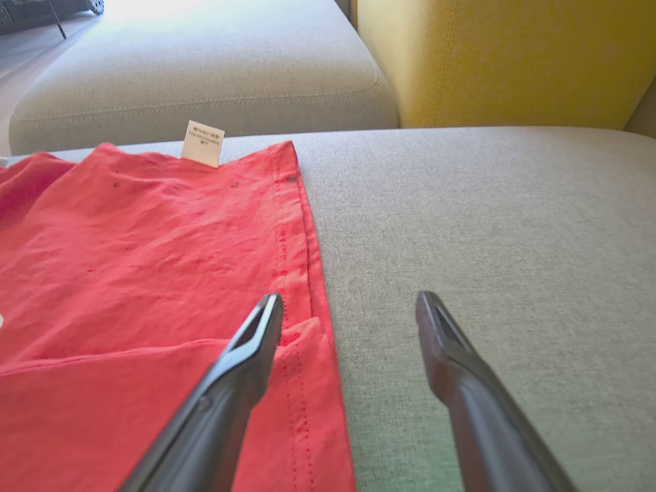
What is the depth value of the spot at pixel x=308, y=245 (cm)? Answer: 19.2 centimeters
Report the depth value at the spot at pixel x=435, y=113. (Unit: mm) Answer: 475 millimeters
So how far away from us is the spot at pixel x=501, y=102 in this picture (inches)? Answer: 17.6 inches
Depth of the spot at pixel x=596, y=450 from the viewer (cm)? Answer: 12.0 centimeters
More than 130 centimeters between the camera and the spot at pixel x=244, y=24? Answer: nope
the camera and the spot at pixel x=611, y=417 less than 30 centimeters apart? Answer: yep
